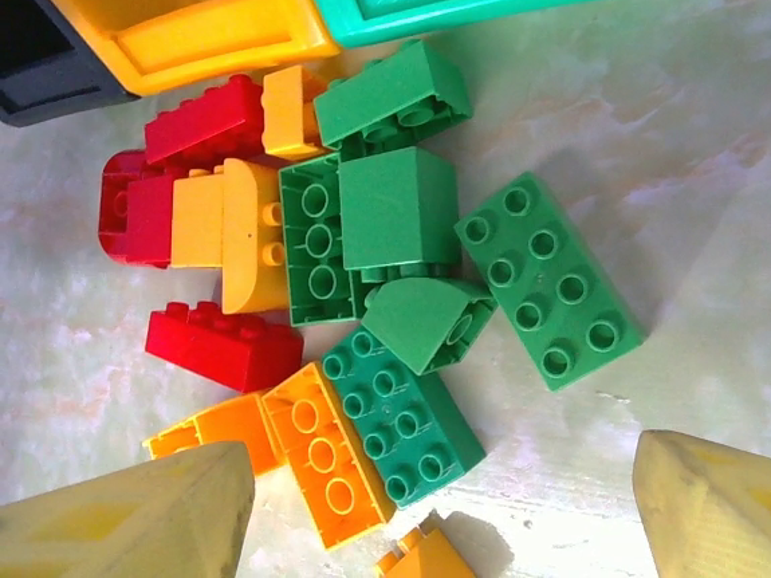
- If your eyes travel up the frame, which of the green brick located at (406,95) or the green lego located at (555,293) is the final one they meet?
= the green brick
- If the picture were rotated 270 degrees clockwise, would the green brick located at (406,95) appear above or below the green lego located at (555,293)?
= below
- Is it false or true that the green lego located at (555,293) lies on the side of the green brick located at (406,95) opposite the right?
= false
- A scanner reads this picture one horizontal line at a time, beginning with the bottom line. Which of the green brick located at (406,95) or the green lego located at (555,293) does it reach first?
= the green lego
